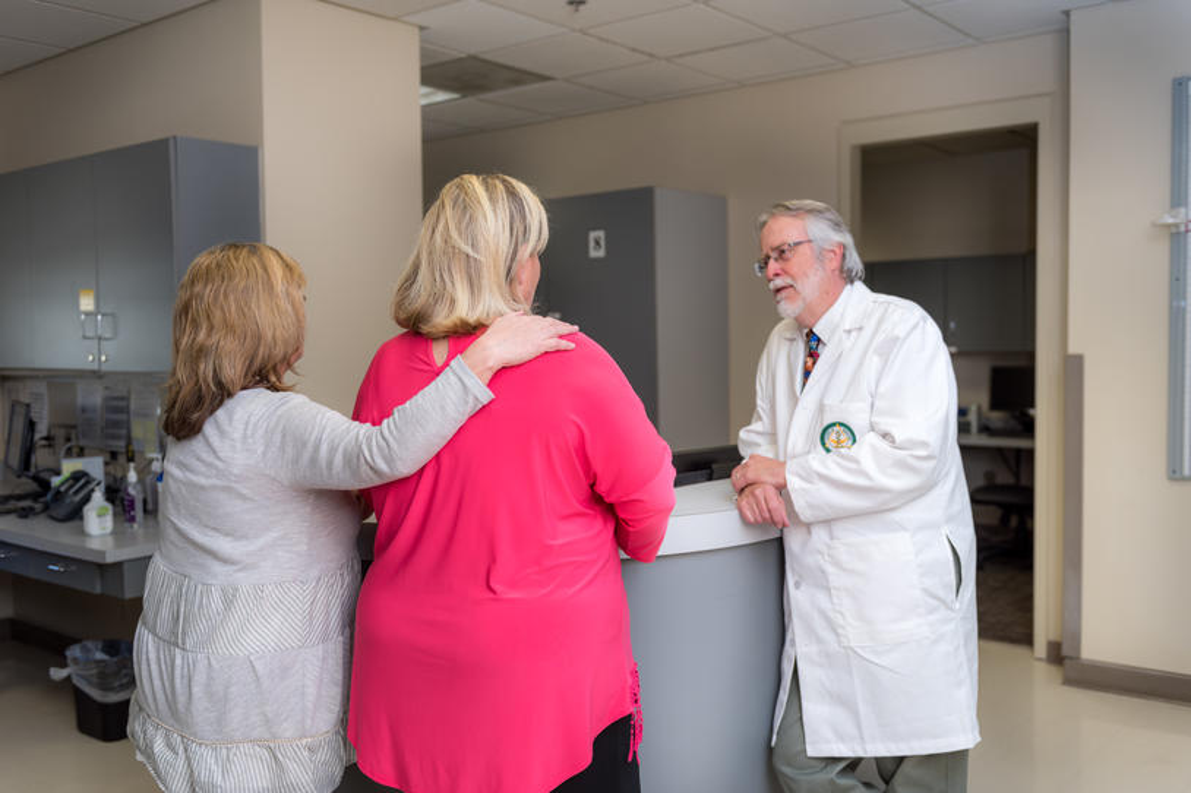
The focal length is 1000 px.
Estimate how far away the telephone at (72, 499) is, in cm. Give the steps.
Opposite edges: (86, 471), (53, 520)
True span parallel to the image plane ≈ 21.0 cm
Apparent span = sqrt((86 - 53)^2 + (520 - 471)^2) = 59 px
Depth = focal length * true span / apparent span = 1000 * 21.0 / 59 = 355.9 cm
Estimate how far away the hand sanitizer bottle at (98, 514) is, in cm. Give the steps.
Opposite edges: (99, 485), (99, 537)
True span parallel to the image plane ≈ 17.1 cm
Apparent span = 537 - 485 = 52 px
Depth = focal length * true span / apparent span = 1000 * 17.1 / 52 = 328.8 cm
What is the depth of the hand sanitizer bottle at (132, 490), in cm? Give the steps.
Opposite edges: (132, 462), (132, 526)
True span parallel to the image plane ≈ 22.2 cm
Apparent span = 526 - 462 = 64 px
Depth = focal length * true span / apparent span = 1000 * 22.2 / 64 = 346.9 cm
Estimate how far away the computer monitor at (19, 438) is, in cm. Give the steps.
Opposite edges: (25, 401), (16, 475)
True span parallel to the image plane ≈ 31.3 cm
Apparent span = sqrt((25 - 16)^2 + (475 - 401)^2) = 75 px
Depth = focal length * true span / apparent span = 1000 * 31.3 / 75 = 417.3 cm
